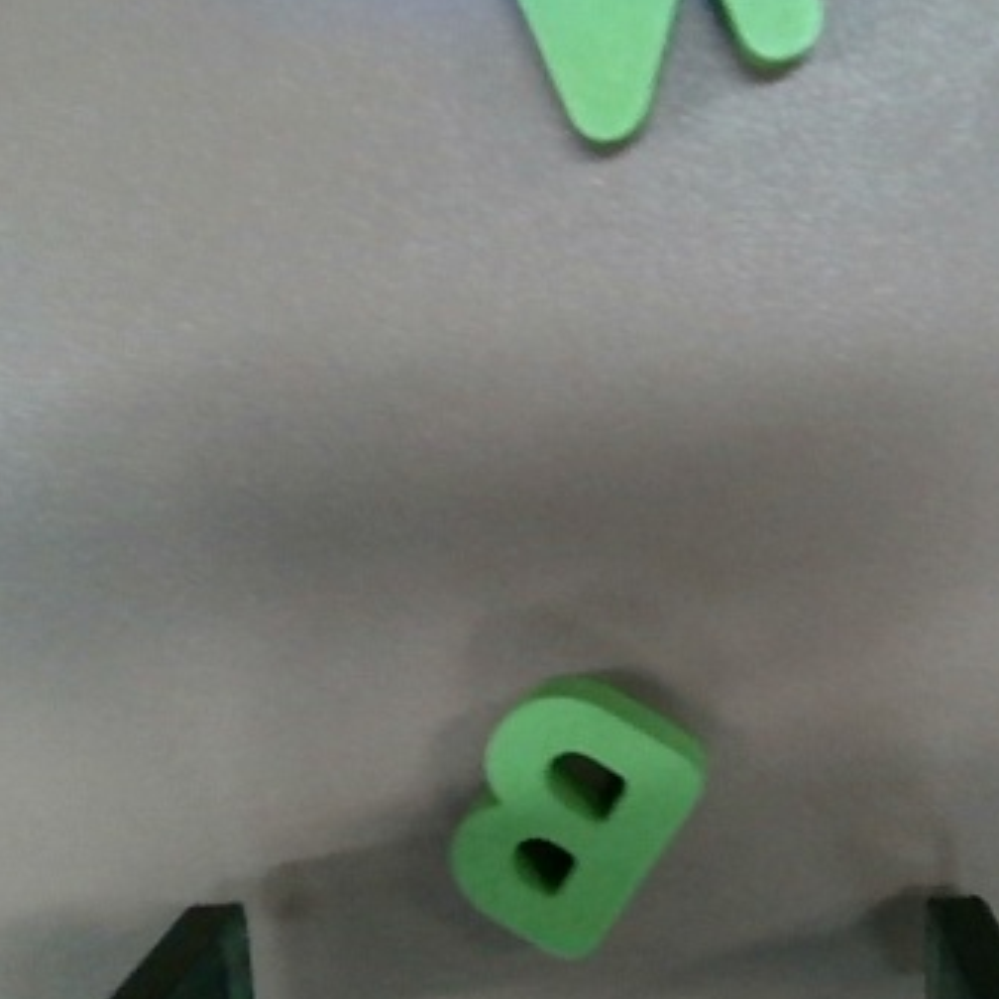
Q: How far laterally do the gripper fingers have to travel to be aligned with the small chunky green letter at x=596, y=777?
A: Right: 0.2cm
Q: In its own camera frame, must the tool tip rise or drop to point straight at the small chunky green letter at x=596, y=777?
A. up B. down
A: A
